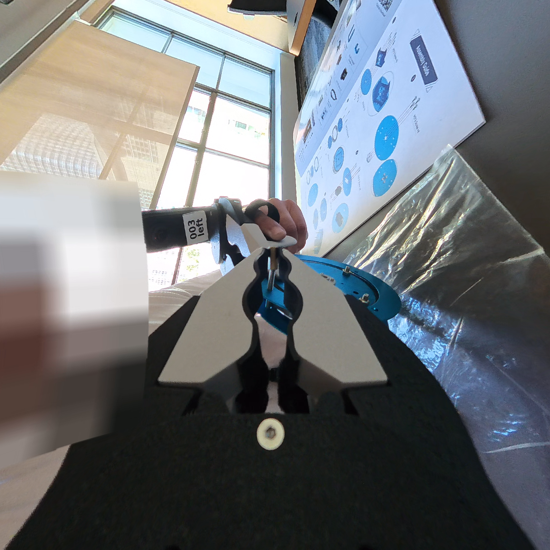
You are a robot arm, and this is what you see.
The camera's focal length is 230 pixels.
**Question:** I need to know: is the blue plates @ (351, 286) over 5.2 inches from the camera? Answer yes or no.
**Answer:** Yes

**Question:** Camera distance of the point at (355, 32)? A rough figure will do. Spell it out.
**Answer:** Twelve inches

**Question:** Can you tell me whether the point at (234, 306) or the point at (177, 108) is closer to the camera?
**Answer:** The point at (234, 306)

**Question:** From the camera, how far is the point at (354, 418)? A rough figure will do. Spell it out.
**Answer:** Two inches

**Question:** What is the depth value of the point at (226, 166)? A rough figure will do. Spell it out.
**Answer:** One hundred seven inches

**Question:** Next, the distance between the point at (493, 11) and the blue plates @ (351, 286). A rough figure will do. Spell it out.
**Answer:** Eight inches

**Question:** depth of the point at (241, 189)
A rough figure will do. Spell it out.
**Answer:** One hundred four inches

